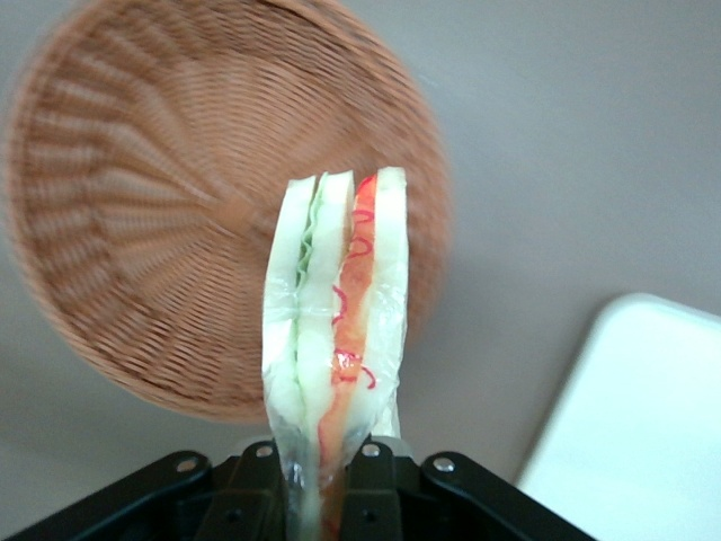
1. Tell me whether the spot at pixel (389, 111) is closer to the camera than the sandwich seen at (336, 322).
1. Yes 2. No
2.
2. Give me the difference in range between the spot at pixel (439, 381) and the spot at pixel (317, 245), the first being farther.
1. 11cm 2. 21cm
2.
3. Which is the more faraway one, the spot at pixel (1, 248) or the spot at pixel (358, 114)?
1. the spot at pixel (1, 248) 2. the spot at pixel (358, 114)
1.
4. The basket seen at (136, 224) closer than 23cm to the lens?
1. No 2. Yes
1.
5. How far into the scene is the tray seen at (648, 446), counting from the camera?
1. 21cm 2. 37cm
2.
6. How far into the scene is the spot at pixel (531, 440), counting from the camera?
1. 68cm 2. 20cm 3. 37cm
3.
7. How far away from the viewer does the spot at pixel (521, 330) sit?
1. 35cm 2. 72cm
1.
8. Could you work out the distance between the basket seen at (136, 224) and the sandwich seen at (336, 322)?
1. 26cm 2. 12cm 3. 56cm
1.
